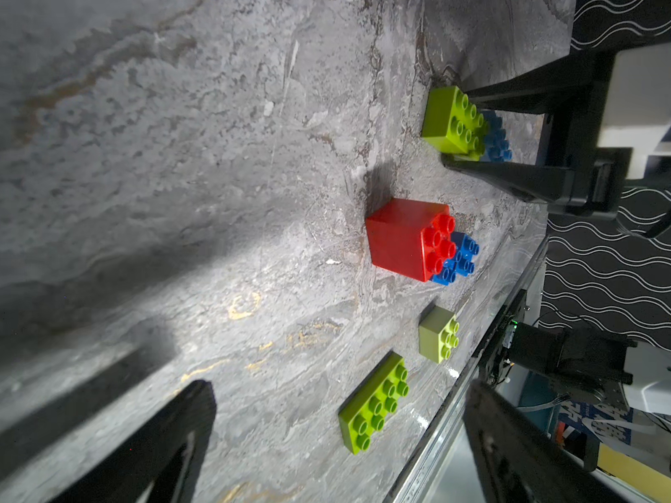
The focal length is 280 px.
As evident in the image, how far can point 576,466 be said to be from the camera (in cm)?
6.2

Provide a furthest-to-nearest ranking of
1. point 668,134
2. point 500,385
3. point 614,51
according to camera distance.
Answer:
1. point 500,385
2. point 614,51
3. point 668,134

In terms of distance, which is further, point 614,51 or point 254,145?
point 614,51

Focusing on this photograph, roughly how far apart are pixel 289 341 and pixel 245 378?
0.084 ft

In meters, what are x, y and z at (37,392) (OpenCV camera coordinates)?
(-0.085, 0.038, 0.084)

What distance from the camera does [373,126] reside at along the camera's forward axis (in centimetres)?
15.8

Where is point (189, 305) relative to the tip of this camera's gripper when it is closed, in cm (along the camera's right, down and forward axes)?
(-5.7, -2.7, 1.1)

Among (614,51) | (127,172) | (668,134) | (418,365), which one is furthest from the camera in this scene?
(418,365)

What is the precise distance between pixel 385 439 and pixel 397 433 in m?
0.020

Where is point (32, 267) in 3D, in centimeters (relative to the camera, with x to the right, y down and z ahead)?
(-8.1, 0.4, 7.7)

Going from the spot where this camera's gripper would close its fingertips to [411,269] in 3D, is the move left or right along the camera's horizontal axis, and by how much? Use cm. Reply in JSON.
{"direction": "right", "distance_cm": 4.1}

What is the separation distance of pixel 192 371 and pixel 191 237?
0.051 m

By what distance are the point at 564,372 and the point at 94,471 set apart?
0.525 meters

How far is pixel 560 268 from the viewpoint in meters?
0.655

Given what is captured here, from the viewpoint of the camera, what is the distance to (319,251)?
149 mm

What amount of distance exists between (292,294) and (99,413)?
0.257 ft

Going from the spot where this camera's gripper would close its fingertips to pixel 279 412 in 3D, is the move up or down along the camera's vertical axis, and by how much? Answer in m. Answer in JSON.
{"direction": "down", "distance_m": 0.034}

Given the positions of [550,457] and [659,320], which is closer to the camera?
[550,457]

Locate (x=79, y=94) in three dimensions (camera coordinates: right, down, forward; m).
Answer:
(-0.069, -0.040, 0.075)

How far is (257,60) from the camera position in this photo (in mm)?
106

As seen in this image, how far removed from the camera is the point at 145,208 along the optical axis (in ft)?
0.301

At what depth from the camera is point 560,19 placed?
389 millimetres

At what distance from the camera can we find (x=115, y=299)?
0.092 m

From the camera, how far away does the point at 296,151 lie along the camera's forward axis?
126 millimetres

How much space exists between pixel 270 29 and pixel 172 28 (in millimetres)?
36

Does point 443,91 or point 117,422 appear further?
point 443,91

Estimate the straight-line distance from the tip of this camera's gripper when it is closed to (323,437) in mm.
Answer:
110
